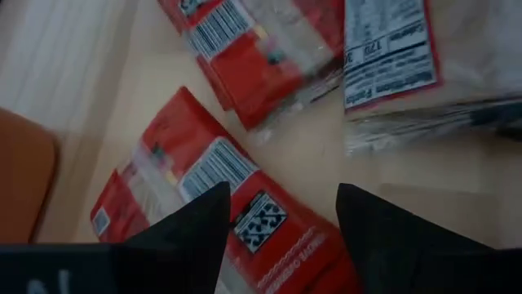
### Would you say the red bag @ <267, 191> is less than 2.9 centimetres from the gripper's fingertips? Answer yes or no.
yes

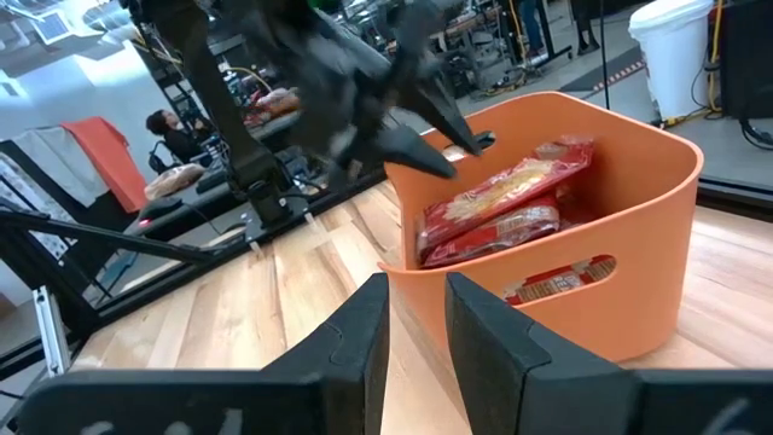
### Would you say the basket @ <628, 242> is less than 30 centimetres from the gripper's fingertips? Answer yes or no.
yes

